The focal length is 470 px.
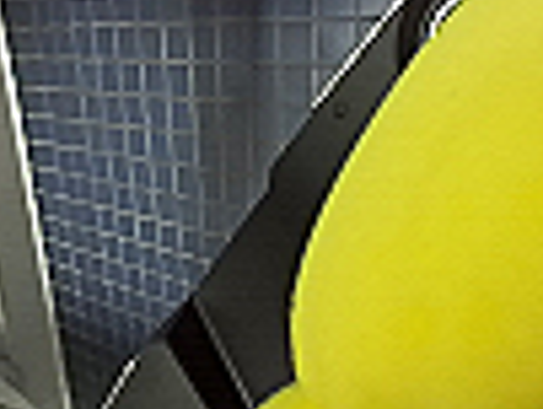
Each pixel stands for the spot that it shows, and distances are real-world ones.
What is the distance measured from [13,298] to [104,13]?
2.123 feet

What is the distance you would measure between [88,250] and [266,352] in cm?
68.2

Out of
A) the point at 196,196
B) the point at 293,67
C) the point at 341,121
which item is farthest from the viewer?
the point at 196,196

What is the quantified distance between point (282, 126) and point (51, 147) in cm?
55.3

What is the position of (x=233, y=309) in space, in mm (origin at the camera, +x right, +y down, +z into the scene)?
(-33, 96, 436)

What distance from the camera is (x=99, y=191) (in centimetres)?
91.7

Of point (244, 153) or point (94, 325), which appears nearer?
point (244, 153)

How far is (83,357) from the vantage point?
112.0 centimetres

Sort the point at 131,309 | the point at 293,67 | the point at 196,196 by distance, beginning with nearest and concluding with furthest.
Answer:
the point at 293,67, the point at 196,196, the point at 131,309

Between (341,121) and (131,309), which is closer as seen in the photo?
(341,121)

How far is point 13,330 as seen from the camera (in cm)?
108.4

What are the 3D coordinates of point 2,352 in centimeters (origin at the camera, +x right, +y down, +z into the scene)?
(-57.2, 32.0, 107.7)

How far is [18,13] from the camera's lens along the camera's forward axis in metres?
0.930

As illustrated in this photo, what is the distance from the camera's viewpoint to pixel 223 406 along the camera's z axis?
42.7 cm

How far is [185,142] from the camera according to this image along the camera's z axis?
756 mm

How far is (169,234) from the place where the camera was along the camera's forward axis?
0.832 meters

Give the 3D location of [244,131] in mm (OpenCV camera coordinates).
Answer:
(-36, -103, 683)

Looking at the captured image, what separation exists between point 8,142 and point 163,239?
0.423 m

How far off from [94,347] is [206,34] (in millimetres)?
739

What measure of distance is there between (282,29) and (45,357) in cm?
95.2

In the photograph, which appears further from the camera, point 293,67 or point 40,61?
point 40,61

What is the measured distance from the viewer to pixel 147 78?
77.0cm

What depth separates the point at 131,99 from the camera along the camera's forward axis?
805 millimetres
